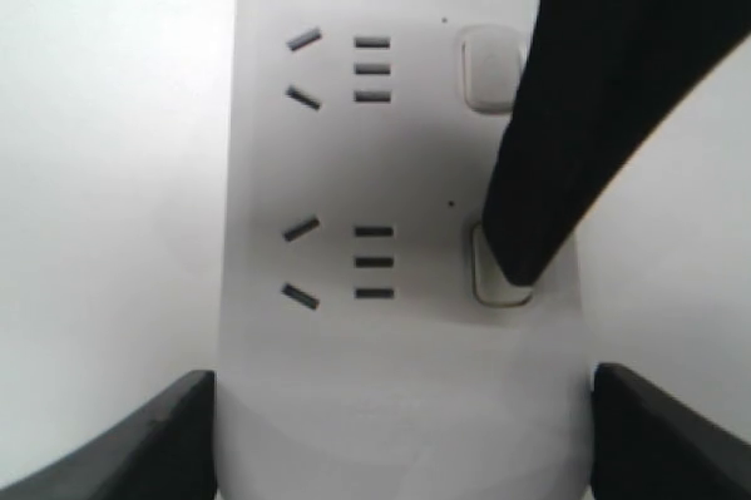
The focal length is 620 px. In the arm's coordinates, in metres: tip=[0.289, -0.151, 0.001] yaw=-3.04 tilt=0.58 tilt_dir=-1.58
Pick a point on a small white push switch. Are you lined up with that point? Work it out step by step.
Small white push switch: at (489, 297)
Going straight down, the gripper lands at: (407, 437)
Offset right in the image ~ 0.013 m
Offset up in the image ~ 0.025 m
Image right, in the arm's axes = (cos(yaw), sin(yaw)) = (cos(-3.04), sin(-3.04)) = (-0.995, -0.101)
Image up, in the arm's axes = (-sin(yaw), cos(yaw)) = (0.101, -0.995)
Move = offset right * image right + offset up * image up = 0.013 * (-0.995, -0.101) + 0.025 * (0.101, -0.995) = (-0.010, -0.026) m
New position = tip + move = (0.289, -0.151) + (-0.010, -0.026) = (0.279, -0.177) m
Length of the move = sqrt((-0.010)**2 + (-0.026)**2) = 0.028 m
Lined up (within 0.02 m)? 0.028 >= 0.02, so no
